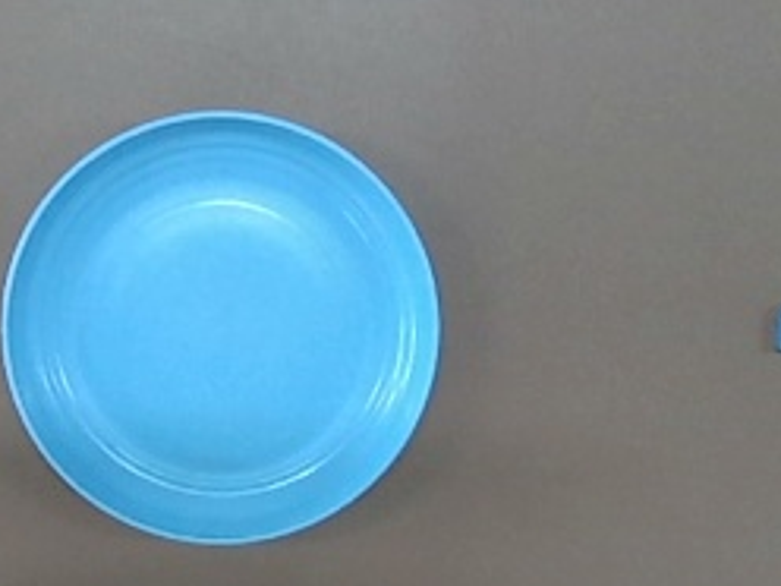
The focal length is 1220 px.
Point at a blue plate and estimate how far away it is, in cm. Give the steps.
Location: (218, 329)
Endpoints: (1, 327), (439, 327)
Span in pixels = 439 - 1 = 438 px
Real span: about 19.6 cm
Distance from the camera = focal length * real span / span in pixels = 1220 * 19.6 / 438 = 54.6 cm
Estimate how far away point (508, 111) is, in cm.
55.8
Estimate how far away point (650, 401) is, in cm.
58.4
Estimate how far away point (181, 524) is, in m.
0.57
